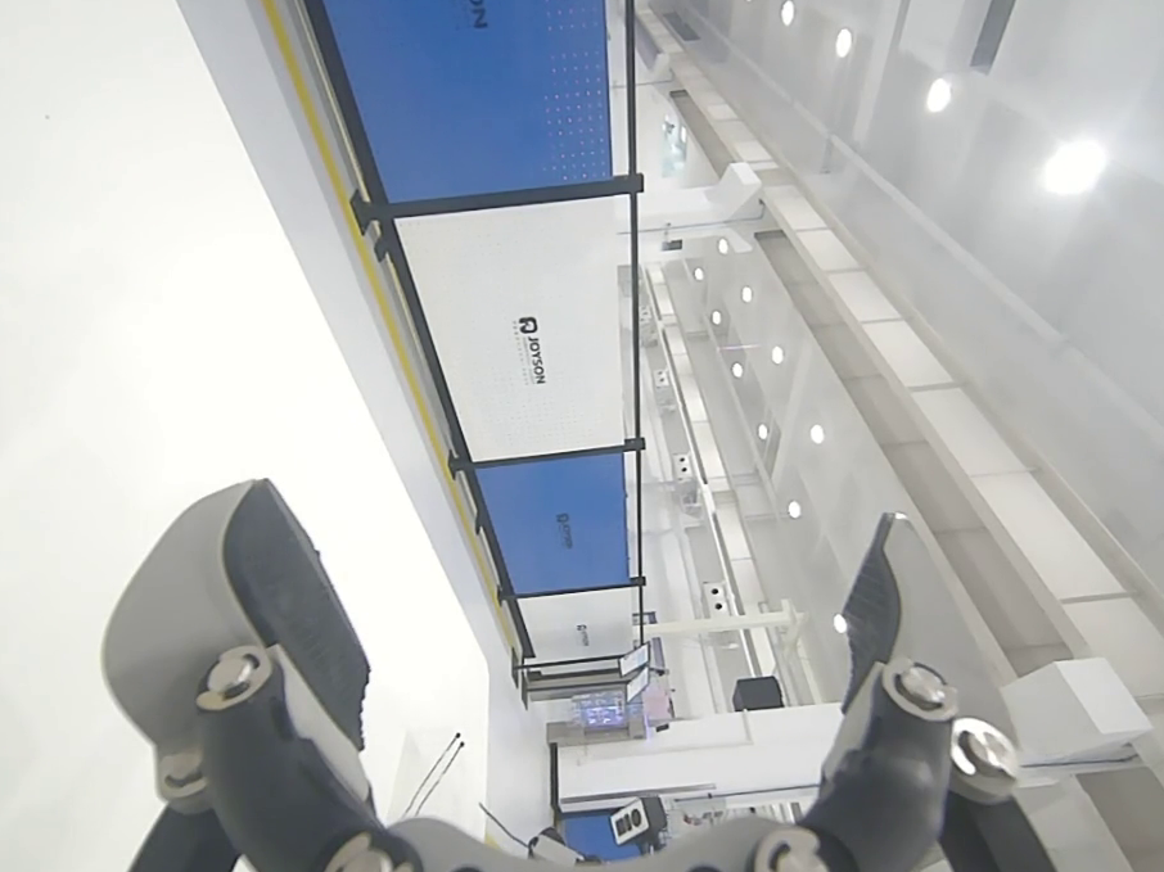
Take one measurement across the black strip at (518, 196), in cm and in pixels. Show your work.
Real size ≈ 105.9 cm
Endpoints: (369, 214), (644, 182)
Size in the image = √((644 − 369)² + (214 − 182)²) = 277 px
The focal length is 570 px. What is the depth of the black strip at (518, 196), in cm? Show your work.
Distance from the camera = focal length × real size / size in the image = 570 × 105.9 / 277 = 217.9 cm
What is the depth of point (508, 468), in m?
3.007
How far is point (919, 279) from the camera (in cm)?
529.0
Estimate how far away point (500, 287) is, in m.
2.395
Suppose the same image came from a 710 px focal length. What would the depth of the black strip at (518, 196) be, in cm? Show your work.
Distance from the camera = focal length × real size / size in the image = 710 × 105.9 / 277 = 271.4 cm
